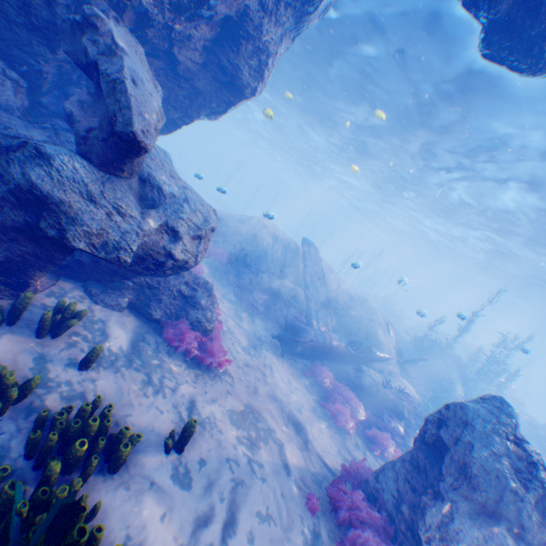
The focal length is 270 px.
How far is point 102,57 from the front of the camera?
443 cm

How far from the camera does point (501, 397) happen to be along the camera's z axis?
5934mm

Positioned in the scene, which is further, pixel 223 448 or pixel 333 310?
pixel 333 310

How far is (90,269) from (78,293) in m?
0.61

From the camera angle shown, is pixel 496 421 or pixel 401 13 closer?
pixel 496 421

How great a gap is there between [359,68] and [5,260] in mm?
16881

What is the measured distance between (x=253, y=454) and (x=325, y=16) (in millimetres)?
17103

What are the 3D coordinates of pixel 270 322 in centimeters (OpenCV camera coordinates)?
(-11, 252, 1403)

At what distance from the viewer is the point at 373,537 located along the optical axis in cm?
472

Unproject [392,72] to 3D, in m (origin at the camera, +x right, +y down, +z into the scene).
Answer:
(5.70, -9.62, 13.07)

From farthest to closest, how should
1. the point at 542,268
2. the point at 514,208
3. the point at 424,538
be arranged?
1. the point at 542,268
2. the point at 514,208
3. the point at 424,538

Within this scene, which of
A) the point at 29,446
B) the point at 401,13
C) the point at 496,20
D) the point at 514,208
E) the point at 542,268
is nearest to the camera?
the point at 29,446

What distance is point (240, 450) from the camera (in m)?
5.43

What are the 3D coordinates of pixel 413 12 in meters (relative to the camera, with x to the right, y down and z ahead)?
(5.02, -9.33, 9.77)

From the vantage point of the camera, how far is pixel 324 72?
648 inches

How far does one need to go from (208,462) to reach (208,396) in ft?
5.13

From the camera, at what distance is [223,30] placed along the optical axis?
6.91m

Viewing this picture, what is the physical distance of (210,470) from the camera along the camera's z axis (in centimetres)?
470

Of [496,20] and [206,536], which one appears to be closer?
[206,536]

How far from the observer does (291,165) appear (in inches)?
1923

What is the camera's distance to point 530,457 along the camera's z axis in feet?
17.1

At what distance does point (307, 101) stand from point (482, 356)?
104ft

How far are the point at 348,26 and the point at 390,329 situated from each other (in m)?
16.3
